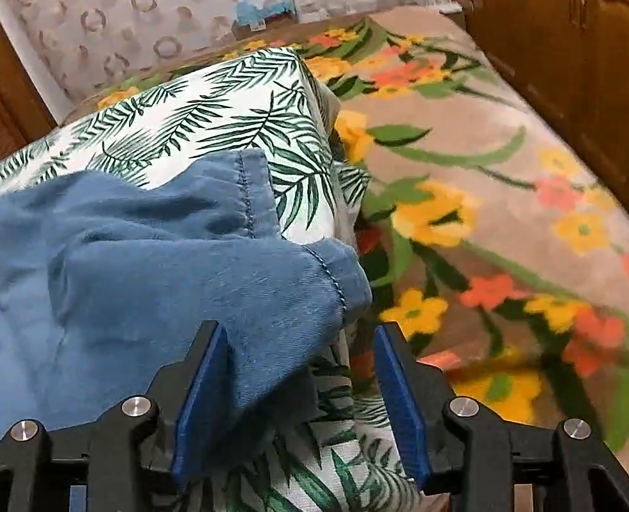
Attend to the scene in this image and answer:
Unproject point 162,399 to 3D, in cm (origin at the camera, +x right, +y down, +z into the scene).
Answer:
(-3.4, 3.3, 8.3)

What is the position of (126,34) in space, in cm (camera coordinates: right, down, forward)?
(-98.4, -115.0, 172.2)

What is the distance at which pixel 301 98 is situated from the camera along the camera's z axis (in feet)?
1.21

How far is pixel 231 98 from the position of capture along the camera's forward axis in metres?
0.40

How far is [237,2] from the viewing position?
176.5 cm

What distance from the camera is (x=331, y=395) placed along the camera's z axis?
185 mm

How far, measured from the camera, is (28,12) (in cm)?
145.4

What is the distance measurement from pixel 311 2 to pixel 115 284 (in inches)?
83.75

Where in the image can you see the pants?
(98, 281)

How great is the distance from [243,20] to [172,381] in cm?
217.0

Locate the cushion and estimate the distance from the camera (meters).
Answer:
(238, 115), 0.372 meters

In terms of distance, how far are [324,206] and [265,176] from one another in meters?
0.04

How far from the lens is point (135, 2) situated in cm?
162.9

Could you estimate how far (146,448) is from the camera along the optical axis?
0.07 m

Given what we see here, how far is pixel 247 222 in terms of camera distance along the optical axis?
0.25 metres

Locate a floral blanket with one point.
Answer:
(525,243)

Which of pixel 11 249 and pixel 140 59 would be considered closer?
pixel 11 249

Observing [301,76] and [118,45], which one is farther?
[118,45]

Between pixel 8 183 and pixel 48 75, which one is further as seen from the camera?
pixel 48 75

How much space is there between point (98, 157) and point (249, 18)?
1.82 metres
